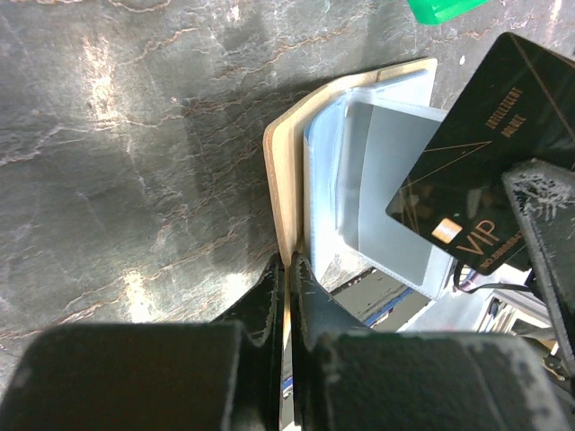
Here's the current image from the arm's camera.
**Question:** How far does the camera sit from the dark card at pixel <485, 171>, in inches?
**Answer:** About 5.1 in.

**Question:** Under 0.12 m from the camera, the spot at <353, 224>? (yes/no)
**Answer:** No.

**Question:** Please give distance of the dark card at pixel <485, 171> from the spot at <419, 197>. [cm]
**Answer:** I'd say 2.7 cm.

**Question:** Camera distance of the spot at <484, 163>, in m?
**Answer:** Its depth is about 0.129 m.

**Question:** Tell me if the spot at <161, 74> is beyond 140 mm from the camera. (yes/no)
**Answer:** No.

